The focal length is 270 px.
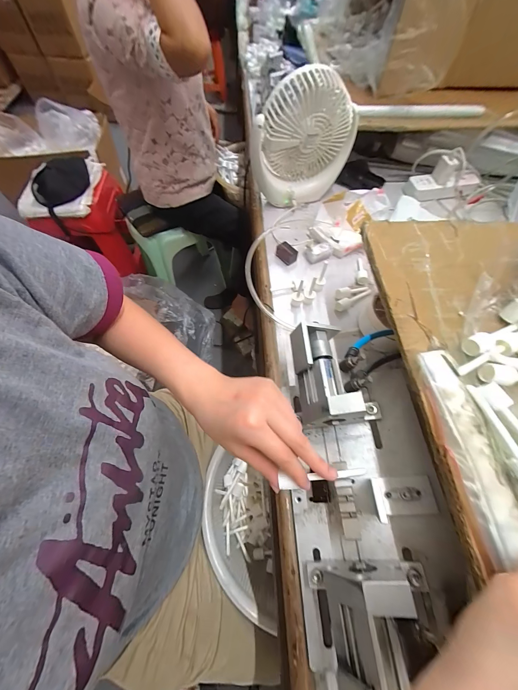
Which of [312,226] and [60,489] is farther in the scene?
[312,226]

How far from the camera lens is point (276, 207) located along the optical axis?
59.6 cm

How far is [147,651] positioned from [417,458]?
426 millimetres

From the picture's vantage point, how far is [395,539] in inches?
10.73

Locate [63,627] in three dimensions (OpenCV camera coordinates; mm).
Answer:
(-116, 167, 157)

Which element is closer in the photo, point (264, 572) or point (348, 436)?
point (348, 436)

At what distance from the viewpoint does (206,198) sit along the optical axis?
2.863 ft

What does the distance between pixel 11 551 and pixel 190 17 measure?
732 mm

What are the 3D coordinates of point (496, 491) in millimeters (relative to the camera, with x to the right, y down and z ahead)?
(176, 109, 196)

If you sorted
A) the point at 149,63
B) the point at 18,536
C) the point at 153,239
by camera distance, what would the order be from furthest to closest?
the point at 153,239 → the point at 149,63 → the point at 18,536

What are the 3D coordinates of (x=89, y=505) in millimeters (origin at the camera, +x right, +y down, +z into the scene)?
(-120, 113, 187)

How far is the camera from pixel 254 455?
0.242m

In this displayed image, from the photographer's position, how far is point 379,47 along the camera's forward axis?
54.8cm

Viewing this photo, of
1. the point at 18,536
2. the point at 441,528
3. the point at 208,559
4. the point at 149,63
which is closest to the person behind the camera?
the point at 18,536

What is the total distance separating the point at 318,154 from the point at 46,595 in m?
0.688

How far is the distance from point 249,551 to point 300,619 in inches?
10.96

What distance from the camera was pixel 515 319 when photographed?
27.9cm

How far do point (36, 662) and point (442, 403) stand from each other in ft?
1.042

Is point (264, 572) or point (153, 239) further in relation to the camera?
point (153, 239)

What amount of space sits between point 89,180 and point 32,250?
1.070m

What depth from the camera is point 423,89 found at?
0.562m

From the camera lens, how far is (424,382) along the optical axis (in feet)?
0.810

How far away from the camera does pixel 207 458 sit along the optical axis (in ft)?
1.589
